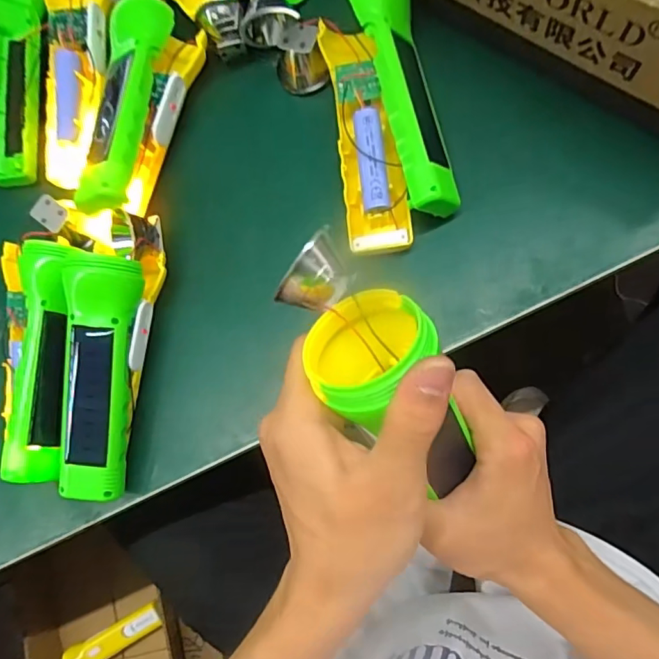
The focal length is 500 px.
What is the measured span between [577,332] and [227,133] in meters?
0.900

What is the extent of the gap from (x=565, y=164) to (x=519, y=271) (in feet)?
0.252

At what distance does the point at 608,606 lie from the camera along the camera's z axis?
24.7 centimetres

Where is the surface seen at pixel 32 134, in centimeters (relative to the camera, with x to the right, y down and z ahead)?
(-22.6, -14.3, 41.3)

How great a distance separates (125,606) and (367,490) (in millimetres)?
848

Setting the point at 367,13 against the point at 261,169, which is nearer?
the point at 367,13

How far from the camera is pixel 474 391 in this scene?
9.66 inches

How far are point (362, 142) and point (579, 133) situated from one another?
5.80 inches

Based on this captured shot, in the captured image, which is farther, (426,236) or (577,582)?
(426,236)

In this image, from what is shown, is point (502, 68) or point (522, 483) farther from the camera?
point (502, 68)

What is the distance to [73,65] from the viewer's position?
40.0 cm

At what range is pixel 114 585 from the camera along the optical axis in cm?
81.6

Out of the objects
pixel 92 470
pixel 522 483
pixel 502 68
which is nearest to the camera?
pixel 522 483

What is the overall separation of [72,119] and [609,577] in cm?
46.6

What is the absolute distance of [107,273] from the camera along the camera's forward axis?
0.333 meters

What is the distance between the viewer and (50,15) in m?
0.419

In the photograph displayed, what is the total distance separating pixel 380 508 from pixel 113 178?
0.905 feet

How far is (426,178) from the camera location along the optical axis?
328mm

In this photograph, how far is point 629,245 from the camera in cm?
33.8

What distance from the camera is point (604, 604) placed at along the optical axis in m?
0.247

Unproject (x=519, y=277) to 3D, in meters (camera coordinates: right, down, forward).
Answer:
(0.128, -0.031, 0.347)

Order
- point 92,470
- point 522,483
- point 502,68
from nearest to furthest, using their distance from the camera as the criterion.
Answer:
point 522,483
point 92,470
point 502,68

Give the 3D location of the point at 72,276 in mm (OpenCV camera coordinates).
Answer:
(-164, -30, 332)
